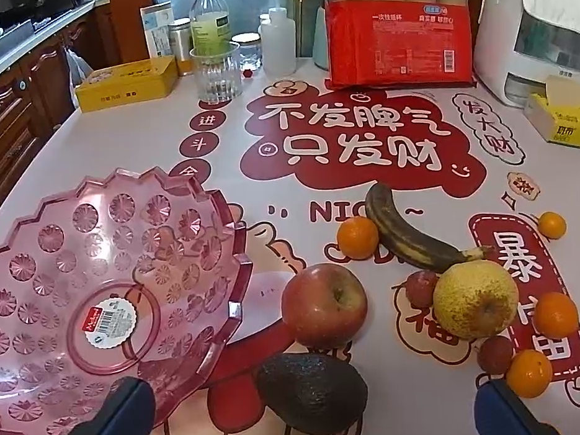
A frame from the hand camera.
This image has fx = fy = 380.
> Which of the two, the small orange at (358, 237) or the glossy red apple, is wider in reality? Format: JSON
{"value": "glossy red apple"}
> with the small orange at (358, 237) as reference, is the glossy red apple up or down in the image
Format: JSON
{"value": "down"}
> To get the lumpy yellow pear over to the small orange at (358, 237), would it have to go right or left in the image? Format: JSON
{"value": "left"}
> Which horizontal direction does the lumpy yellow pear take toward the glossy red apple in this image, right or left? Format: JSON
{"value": "left"}
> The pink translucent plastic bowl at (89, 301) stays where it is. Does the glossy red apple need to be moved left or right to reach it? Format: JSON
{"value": "left"}
